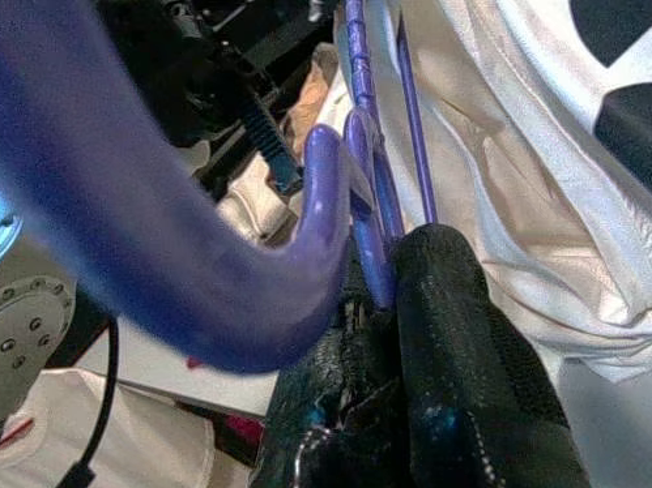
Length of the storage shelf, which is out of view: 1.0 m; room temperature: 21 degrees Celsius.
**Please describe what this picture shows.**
Black gripper fingers are positioned at a glossy purple, curved object resembling a clothes hanger, with draped white fabric beside it and assorted equipment in the background.

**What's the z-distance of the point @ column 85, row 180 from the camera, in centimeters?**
4.7

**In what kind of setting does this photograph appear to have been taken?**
A cluttered indoor workspace

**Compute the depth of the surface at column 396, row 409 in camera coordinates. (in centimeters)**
6.5

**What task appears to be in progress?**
The gripper appears to be handling a purple hanger next to white fabric.

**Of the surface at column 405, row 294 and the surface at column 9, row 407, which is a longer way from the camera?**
surface at column 9, row 407

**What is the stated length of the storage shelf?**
1.0 m

